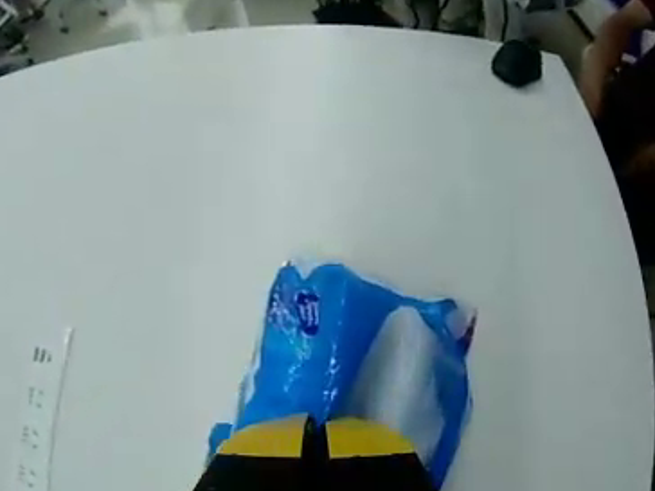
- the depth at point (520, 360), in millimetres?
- The depth of point (520, 360) is 276 mm.
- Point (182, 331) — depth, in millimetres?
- The distance from the camera to point (182, 331) is 291 mm.
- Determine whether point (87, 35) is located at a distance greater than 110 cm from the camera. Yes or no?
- Yes
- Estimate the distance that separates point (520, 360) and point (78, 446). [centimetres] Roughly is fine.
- The segment joining point (520, 360) and point (78, 446) has a length of 38 cm.
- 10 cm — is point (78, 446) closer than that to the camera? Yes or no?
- No
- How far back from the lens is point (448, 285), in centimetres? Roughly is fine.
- The depth of point (448, 285) is 31 cm.
